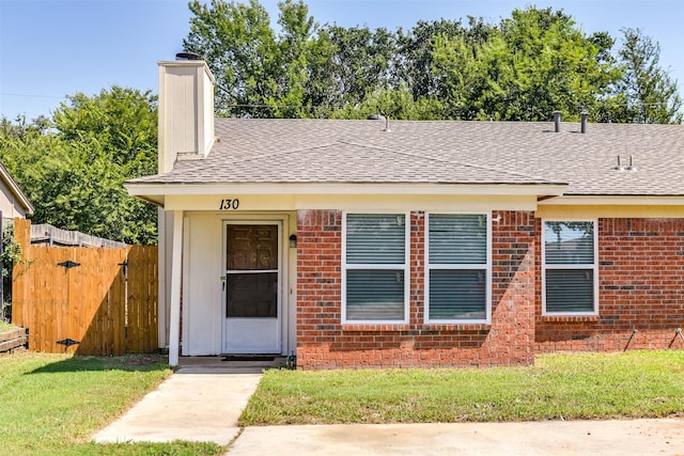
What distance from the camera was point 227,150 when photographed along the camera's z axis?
12984mm

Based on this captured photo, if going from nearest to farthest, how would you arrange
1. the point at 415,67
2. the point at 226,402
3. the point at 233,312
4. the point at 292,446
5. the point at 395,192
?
the point at 292,446
the point at 226,402
the point at 395,192
the point at 233,312
the point at 415,67

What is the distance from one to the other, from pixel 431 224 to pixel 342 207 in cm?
127

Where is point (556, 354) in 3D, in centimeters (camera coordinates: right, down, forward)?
(343, 202, 1138)

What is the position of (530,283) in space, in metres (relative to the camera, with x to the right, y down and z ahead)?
(2.66, 0.78, 10.04)

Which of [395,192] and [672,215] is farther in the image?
[672,215]

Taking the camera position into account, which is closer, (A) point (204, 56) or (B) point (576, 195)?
(B) point (576, 195)

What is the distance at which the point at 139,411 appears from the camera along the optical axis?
7695 millimetres

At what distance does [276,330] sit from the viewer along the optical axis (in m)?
11.6

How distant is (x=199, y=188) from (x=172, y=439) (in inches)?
165

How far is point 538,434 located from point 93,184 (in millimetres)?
18677

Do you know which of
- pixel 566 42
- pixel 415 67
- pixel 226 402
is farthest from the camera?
pixel 415 67

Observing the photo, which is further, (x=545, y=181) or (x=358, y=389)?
(x=545, y=181)

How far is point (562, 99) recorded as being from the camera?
2755 centimetres

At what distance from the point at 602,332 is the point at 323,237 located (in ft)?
16.8

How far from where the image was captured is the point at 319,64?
3706cm

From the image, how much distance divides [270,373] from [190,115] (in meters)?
5.08

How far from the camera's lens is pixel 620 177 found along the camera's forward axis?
1230 centimetres

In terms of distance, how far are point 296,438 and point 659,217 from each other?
7913 mm

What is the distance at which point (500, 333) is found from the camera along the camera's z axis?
10.0m

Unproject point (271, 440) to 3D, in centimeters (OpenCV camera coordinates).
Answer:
(-64, 194, 651)

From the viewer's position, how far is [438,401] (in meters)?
7.68

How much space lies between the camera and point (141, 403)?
8.12 metres
